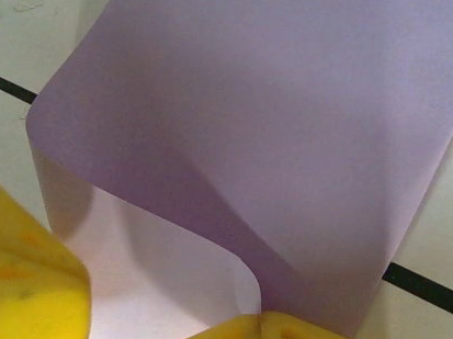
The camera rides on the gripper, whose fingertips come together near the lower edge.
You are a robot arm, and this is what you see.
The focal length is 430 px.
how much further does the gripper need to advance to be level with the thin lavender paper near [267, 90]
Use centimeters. 2.9 cm
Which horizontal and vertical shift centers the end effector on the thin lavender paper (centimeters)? right by 0.2 cm, up by 4.6 cm
